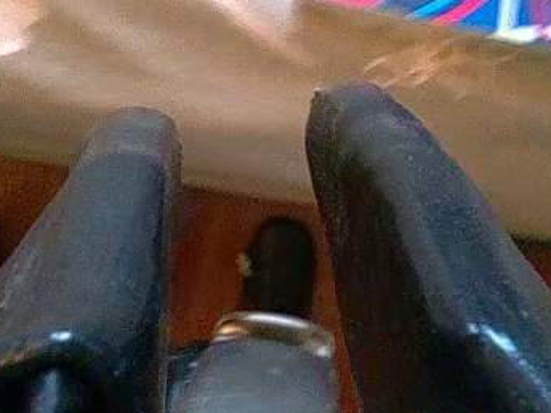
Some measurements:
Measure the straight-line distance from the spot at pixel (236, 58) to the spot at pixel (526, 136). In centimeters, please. Approximately 11.8 cm
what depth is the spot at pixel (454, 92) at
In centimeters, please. Approximately 24.5 cm
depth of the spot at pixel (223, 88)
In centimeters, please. Approximately 25.0 cm
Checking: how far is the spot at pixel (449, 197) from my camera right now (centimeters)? Approximately 6.7 cm
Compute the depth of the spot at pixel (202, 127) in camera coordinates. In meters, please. Approximately 0.261 m
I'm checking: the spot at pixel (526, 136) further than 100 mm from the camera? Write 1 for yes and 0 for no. 1
